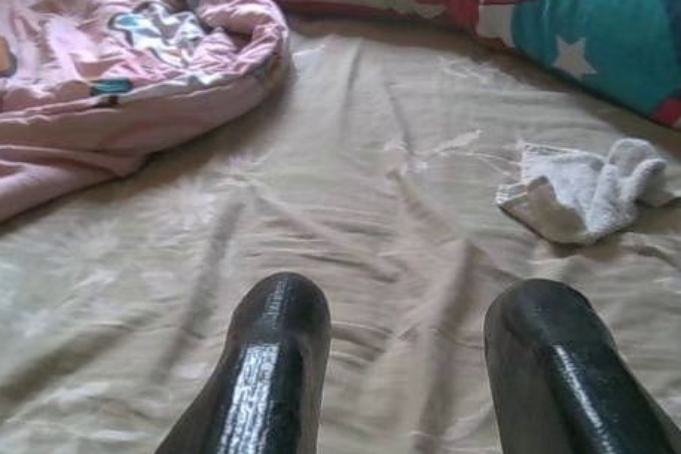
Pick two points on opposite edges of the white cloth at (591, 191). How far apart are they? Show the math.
Actual size ~ 15.7 cm
Endpoints: (497, 197), (669, 187)
Size in pixels = sqrt((669 - 497)**2 + (197 - 187)**2) = 172 px
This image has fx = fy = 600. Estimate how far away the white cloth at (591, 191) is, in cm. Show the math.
Depth = focal length * actual size / size in pixels = 600 * 15.7 / 172 = 54.8 cm
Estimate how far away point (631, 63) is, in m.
0.59
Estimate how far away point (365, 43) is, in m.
0.79
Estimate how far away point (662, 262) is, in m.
0.47
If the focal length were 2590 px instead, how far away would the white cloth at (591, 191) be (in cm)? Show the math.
Depth = focal length * actual size / size in pixels = 2590 * 15.7 / 172 = 236.4 cm
